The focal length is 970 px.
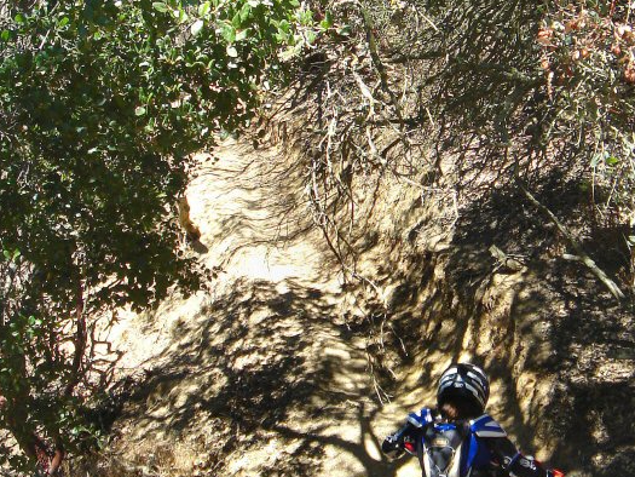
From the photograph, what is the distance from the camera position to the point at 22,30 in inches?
228

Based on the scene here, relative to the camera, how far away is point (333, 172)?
8.00m

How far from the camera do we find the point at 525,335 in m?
8.33

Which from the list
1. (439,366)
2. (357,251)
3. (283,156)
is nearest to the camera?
(439,366)

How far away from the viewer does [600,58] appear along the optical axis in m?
5.07

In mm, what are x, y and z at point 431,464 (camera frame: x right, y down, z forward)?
(553, 1090, 4715)

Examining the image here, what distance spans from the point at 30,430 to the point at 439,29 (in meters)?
4.06

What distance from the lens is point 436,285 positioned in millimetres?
10227

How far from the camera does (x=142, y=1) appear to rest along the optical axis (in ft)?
18.9

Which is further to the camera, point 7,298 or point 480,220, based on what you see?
point 480,220

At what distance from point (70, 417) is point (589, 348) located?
4.09 metres

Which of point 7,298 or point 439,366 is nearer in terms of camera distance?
point 7,298

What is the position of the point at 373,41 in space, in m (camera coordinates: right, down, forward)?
(0.39, -1.36, 6.70)

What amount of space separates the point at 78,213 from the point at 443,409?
3056 mm

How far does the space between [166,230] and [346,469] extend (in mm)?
2608

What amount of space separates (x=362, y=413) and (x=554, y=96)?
4.01 m

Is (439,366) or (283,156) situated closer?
(439,366)

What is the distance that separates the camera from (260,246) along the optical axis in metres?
12.5

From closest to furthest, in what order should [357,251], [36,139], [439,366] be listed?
[36,139], [439,366], [357,251]

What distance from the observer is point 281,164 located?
14.5 meters

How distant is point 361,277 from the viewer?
382 inches

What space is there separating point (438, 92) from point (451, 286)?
7.85 feet

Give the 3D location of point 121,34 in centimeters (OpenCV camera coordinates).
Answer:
(-116, -121, 585)
